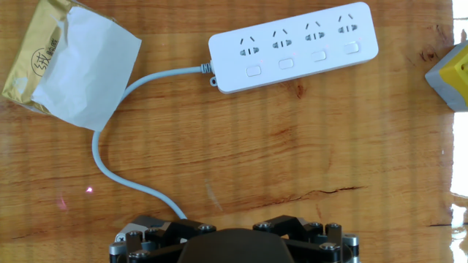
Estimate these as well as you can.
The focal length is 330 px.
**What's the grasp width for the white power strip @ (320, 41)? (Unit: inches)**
About 3.0 in.

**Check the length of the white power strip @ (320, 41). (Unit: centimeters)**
21.1 cm or so.

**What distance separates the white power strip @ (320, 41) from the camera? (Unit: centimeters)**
The white power strip @ (320, 41) sits about 42.2 cm away.

